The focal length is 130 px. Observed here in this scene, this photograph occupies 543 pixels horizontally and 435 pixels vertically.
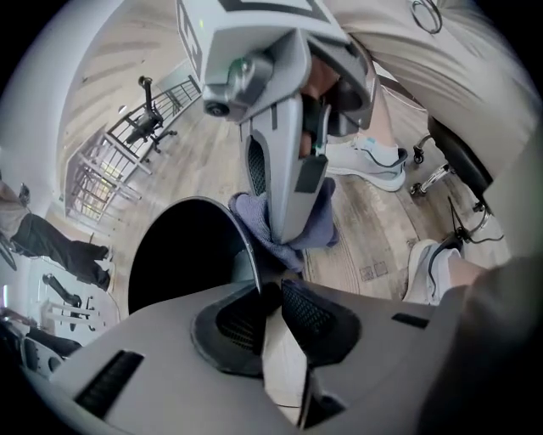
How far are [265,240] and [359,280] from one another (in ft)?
0.888

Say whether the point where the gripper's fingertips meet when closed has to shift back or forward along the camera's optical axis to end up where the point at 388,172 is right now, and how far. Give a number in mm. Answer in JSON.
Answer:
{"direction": "forward", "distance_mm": 154}

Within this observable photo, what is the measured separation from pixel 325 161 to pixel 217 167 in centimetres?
64.0

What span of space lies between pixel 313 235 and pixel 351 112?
0.380 feet

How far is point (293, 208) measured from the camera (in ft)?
0.274

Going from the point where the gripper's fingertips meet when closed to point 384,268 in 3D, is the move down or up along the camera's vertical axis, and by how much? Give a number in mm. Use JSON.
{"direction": "down", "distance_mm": 67}

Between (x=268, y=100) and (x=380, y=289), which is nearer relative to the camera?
(x=268, y=100)

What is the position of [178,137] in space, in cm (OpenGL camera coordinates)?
(-119.9, 102.8, -126.5)

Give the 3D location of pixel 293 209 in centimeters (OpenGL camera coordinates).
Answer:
(1.5, 0.5, -8.5)

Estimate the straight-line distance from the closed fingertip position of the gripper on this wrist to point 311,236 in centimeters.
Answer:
5.0

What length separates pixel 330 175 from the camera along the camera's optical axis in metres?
0.377

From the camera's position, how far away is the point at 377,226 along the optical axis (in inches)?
10.76

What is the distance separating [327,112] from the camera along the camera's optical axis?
61 mm

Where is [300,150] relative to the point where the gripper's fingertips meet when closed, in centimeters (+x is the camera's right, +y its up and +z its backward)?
(0.8, 9.0, 4.6)

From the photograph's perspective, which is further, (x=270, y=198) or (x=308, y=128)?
(x=270, y=198)

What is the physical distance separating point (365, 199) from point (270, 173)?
1.147 ft

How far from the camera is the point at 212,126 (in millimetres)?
947

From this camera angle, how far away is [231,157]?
0.592m

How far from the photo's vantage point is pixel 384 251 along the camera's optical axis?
0.803ft

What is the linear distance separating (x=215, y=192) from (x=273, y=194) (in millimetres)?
497

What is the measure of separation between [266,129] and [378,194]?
0.386 meters

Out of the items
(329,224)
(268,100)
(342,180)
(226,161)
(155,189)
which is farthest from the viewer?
(155,189)

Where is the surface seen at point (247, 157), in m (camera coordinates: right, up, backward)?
(-0.023, 0.055, -0.110)

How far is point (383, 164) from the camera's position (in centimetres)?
26.2

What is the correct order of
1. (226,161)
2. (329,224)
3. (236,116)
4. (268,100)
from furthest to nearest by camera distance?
(226,161) → (329,224) → (236,116) → (268,100)

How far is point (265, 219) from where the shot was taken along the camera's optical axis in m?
0.104

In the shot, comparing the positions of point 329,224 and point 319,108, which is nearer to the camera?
point 319,108
